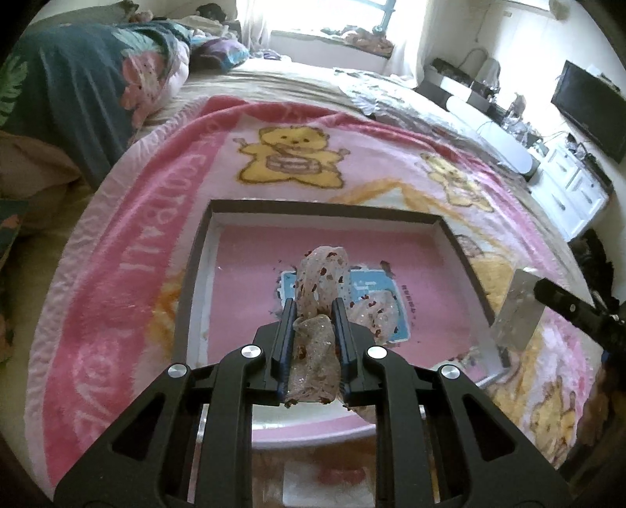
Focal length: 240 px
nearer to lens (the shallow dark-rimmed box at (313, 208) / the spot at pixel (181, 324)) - the spot at pixel (181, 324)
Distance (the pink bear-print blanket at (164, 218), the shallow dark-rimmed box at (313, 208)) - 18.3 cm
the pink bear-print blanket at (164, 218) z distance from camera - 25.5 cm
